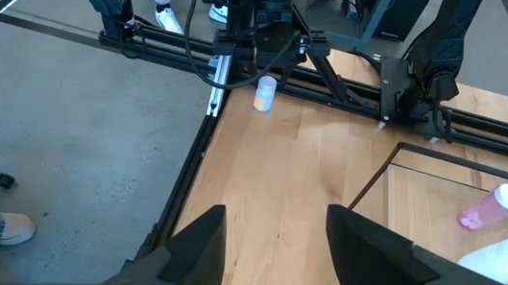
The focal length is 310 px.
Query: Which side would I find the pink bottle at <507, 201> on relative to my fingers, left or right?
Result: right
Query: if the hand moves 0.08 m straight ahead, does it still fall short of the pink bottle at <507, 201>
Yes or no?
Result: yes
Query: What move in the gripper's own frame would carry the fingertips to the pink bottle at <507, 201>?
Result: right by 0.232 m; down by 0.074 m; forward by 0.164 m
